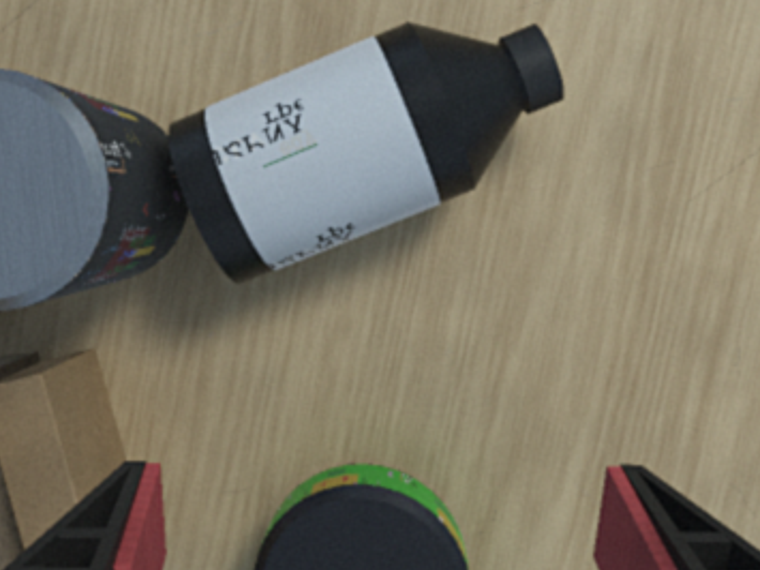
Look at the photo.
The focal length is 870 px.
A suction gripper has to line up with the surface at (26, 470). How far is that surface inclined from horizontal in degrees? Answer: 0°
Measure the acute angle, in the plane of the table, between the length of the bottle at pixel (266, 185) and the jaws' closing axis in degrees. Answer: 22°
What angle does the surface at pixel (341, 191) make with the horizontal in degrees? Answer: 30°
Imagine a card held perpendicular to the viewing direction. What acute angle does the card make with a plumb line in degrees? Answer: 84°
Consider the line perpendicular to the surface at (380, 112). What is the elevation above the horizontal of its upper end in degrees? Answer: 84°
